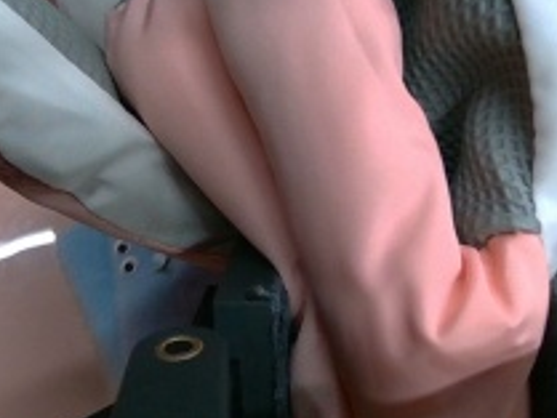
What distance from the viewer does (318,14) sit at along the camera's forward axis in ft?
0.231

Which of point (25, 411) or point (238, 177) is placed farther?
point (25, 411)

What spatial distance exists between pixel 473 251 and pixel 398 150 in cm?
1.7

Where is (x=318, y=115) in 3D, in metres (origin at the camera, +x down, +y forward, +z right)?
(-0.011, 0.071, 0.005)

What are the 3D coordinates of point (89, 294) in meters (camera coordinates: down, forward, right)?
(0.027, 0.189, -0.059)

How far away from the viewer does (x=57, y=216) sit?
19.8cm

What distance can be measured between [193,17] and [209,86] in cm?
1.0

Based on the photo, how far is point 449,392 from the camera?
7.0cm

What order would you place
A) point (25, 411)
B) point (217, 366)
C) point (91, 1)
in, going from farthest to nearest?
1. point (25, 411)
2. point (91, 1)
3. point (217, 366)

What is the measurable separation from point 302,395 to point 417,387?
18 millimetres

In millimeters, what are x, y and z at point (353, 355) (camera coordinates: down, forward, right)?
(19, 74, 10)

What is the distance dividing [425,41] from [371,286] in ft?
0.111

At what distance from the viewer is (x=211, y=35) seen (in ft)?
0.266

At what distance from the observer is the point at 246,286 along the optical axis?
0.078m

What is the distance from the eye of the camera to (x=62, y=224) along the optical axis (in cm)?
19.8

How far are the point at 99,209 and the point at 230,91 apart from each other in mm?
27

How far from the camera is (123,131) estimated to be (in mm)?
83

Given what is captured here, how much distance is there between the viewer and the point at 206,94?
8.0 cm

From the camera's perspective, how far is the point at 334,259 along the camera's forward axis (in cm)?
7.2

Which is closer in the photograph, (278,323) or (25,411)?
(278,323)

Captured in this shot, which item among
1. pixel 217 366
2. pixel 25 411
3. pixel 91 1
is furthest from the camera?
pixel 25 411

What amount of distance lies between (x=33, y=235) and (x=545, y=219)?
16.5cm
